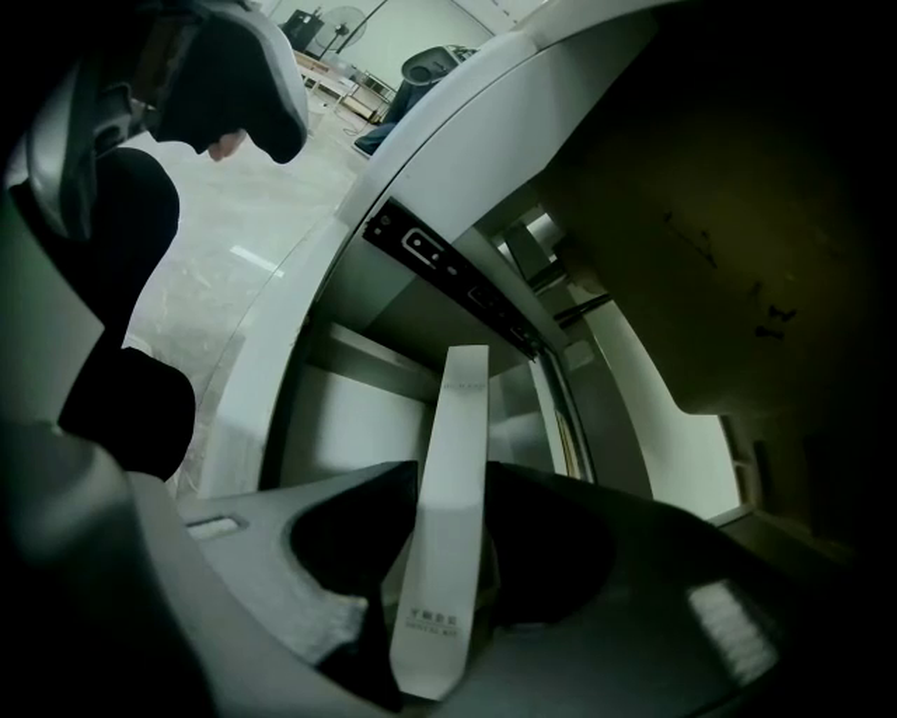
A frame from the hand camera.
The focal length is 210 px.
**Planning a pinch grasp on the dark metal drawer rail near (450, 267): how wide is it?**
29 mm

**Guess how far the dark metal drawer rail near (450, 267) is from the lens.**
138 mm

